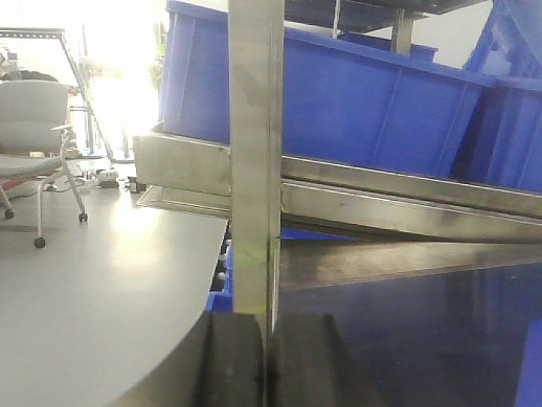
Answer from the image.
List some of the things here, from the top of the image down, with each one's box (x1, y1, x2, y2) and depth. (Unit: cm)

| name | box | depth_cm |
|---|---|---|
| metal post | [229, 0, 285, 333] | 57.7 |
| large blue plastic bin | [161, 1, 493, 177] | 72.5 |
| metal post | [391, 8, 414, 54] | 145.1 |
| blue plastic box | [280, 227, 354, 241] | 68.0 |

